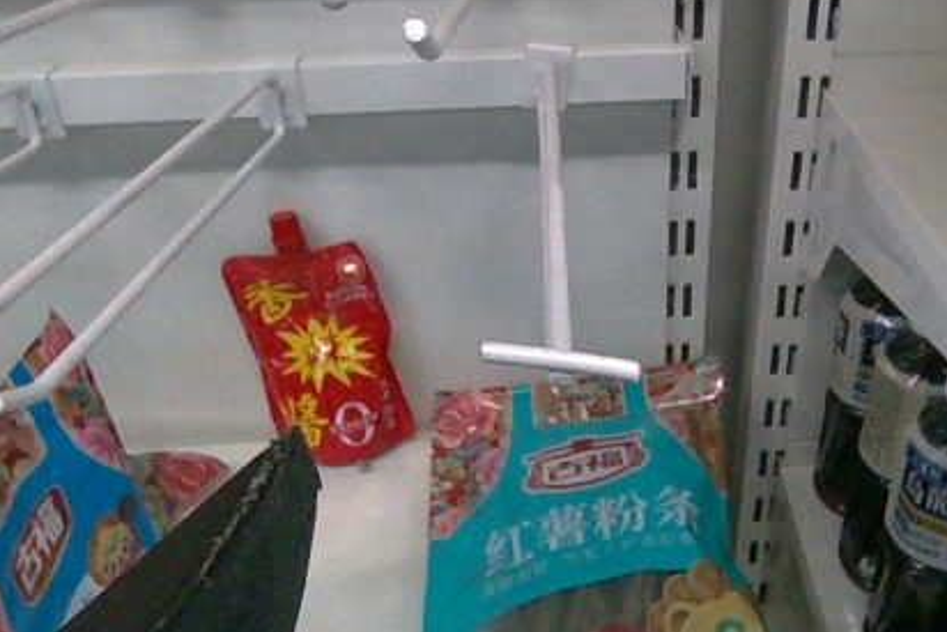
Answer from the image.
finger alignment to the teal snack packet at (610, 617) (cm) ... 1 left, 31 down
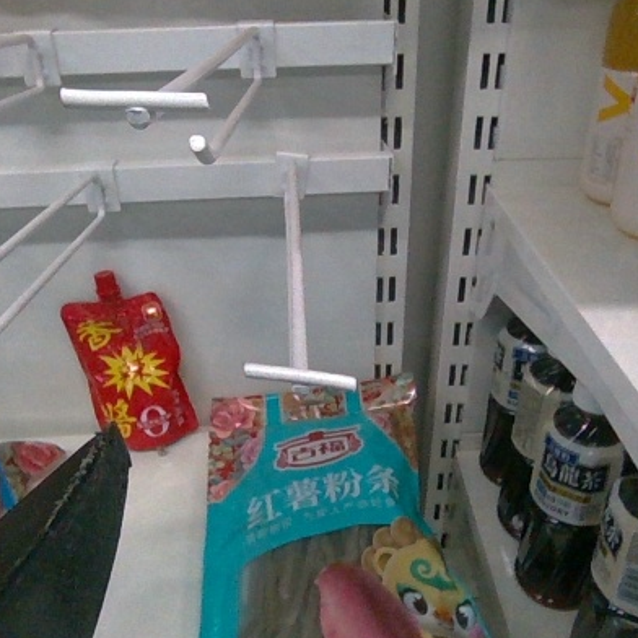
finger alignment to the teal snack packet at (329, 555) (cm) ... 1 left, 31 down
